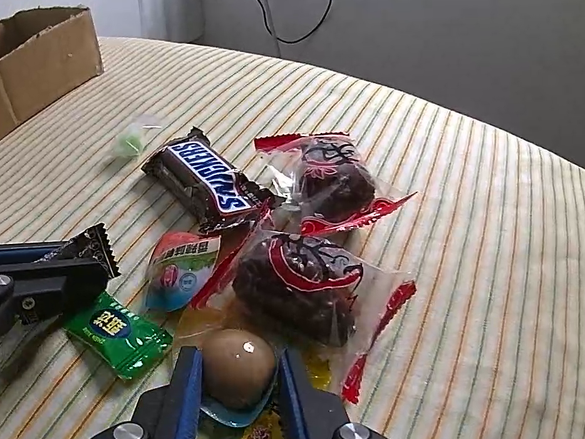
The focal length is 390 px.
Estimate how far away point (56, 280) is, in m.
0.135
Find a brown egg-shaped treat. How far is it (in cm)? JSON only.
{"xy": [238, 359], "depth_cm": 11.9}
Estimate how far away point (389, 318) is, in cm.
13.6
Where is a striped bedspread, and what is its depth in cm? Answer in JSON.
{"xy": [562, 340], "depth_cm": 12.9}
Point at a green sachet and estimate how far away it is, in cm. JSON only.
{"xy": [126, 340], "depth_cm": 13.9}
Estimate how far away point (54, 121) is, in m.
0.258
